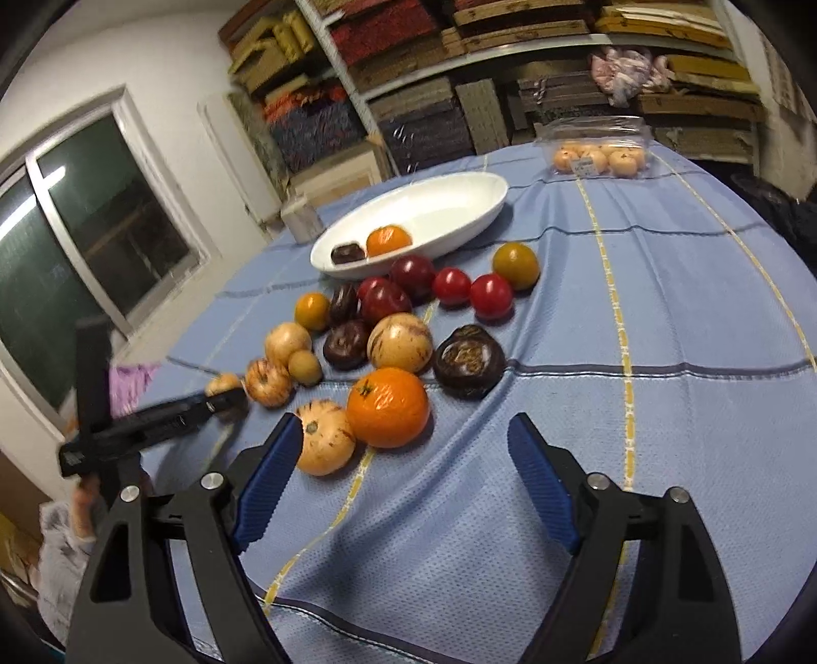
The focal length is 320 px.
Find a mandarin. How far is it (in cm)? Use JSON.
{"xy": [388, 408], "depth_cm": 15.9}
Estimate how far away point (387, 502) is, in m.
0.143
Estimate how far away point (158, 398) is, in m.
0.359
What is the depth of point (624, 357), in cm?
15.2
